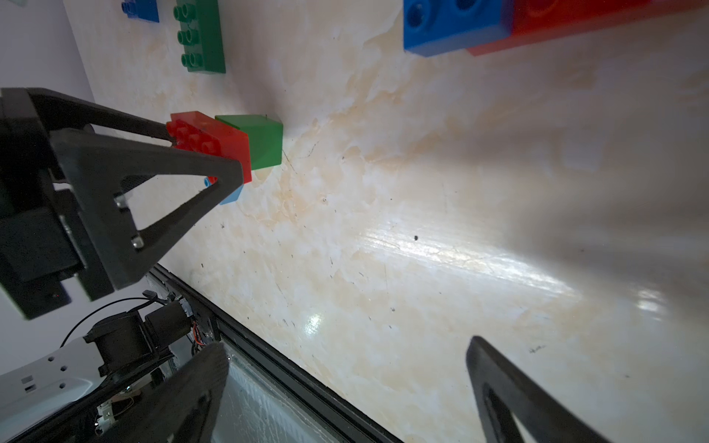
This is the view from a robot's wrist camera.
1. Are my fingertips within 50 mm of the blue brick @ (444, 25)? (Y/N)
N
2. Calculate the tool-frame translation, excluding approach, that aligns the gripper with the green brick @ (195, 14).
Move the gripper 0.124 m to the left and 0.134 m up.
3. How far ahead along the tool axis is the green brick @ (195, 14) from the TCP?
About 0.184 m along the axis.
